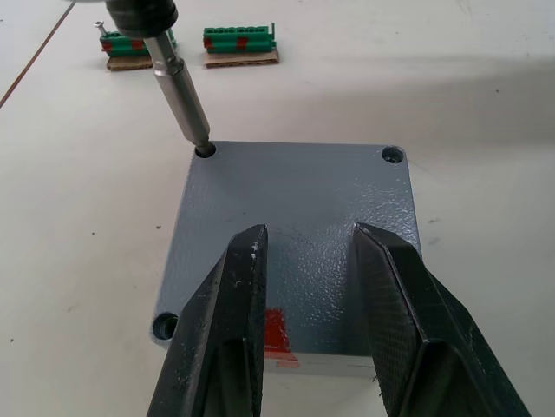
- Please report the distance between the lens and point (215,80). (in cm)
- Roughly 23.1 cm
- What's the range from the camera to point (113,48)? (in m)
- Roughly 0.229 m
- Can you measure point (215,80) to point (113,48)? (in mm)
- Roughly 73 mm
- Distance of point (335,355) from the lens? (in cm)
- Roughly 8.6 cm
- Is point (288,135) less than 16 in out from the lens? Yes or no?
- Yes
